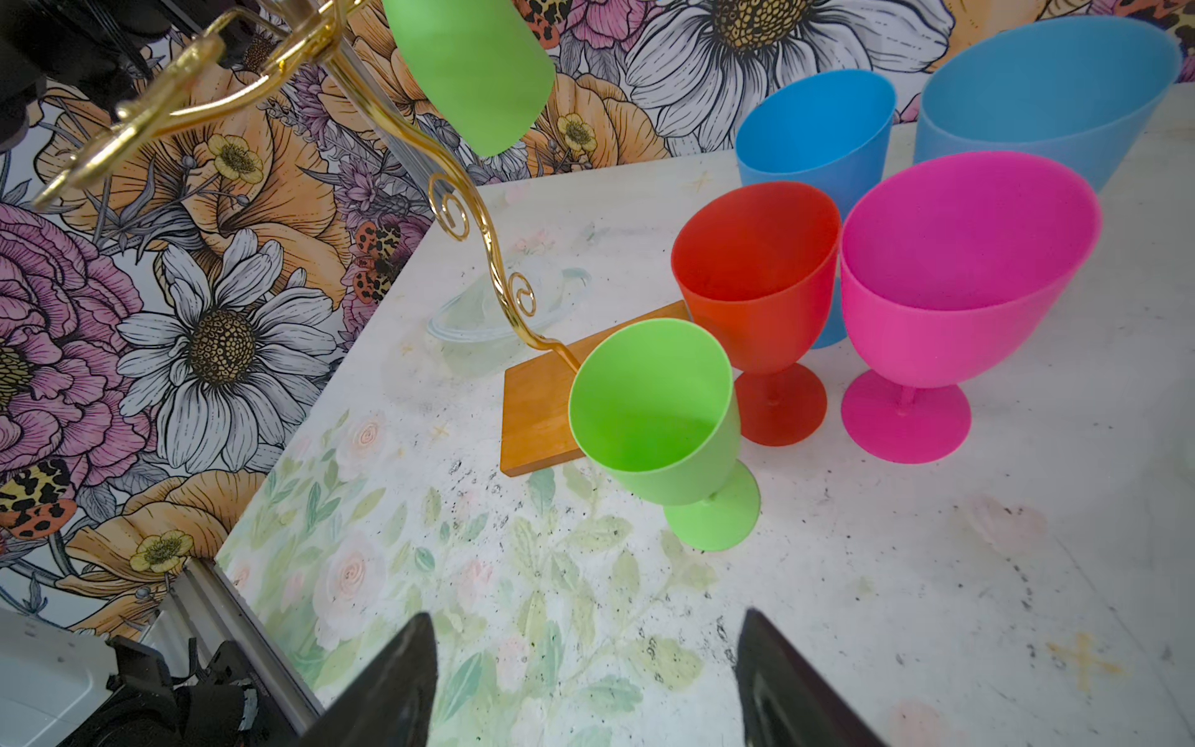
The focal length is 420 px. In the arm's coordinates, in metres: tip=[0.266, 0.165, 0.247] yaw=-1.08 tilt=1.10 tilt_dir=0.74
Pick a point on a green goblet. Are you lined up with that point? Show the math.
Green goblet: pixel (653, 406)
Going straight down, the gripper lands at: (741, 666)
Gap right in the picture ≈ -0.011 m
Gap up in the picture ≈ 0.130 m
Picture right, in the arm's axes = (cos(yaw), sin(yaw)) = (cos(-1.08), sin(-1.08)) = (0.471, -0.882)
Picture up, in the arm's axes = (-sin(yaw), cos(yaw)) = (0.882, 0.471)
Move = gap right × picture right + gap up × picture up = -0.011 × (0.471, -0.882) + 0.130 × (0.882, 0.471) = (0.109, 0.071) m
Goal = tip + move = (0.266, 0.165) + (0.109, 0.071) = (0.375, 0.236) m
Length of the move = √(0.109² + 0.071²) = 0.130 m
Lined up (within 0.02 m)? 0.130 ≥ 0.02, so no
